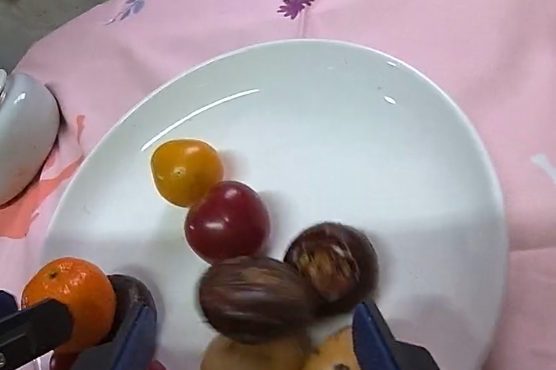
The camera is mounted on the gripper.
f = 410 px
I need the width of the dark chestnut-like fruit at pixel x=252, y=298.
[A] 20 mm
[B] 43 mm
B
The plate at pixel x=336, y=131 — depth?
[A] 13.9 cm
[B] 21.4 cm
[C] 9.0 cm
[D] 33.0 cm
B
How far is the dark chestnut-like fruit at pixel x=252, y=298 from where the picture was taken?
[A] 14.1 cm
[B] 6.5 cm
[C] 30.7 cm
A
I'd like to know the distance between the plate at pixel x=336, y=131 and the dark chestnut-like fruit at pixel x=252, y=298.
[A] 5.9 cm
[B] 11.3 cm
B
